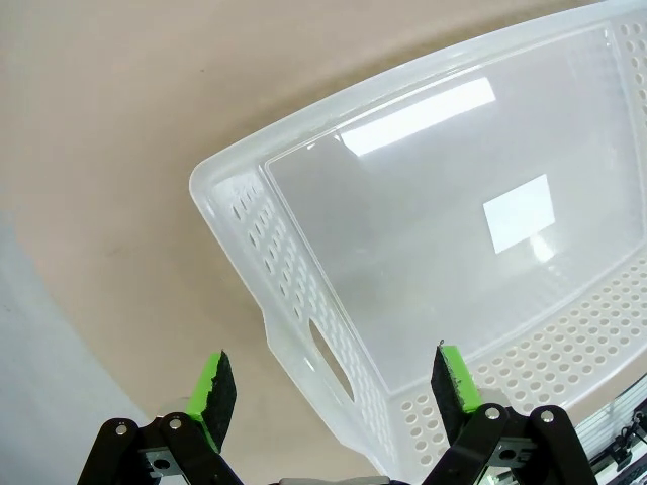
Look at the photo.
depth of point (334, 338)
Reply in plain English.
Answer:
Looks like 19.0 cm.
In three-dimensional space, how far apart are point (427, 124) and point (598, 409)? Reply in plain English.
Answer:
Close to 37.4 cm.
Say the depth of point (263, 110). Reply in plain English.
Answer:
Somewhere near 17.6 cm.
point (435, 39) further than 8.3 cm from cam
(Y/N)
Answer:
Y.
